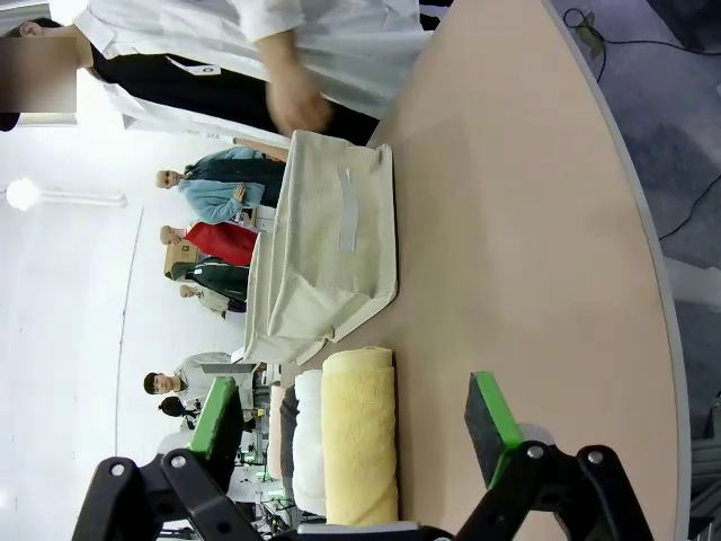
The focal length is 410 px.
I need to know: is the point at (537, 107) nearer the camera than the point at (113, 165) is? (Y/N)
Y
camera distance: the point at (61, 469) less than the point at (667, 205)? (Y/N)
N
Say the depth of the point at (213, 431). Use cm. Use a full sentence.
The point at (213, 431) appears at a camera distance of 11.0cm.
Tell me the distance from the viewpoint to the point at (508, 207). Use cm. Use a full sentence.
In camera coordinates, the point at (508, 207) has a depth of 28.9cm.
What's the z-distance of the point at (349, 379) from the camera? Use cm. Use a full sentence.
Looking through the camera, the point at (349, 379) is about 42.1cm away.
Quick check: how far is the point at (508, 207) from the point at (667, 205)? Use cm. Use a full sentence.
The straight-line distance between the point at (508, 207) and the point at (667, 205) is 89.6cm.
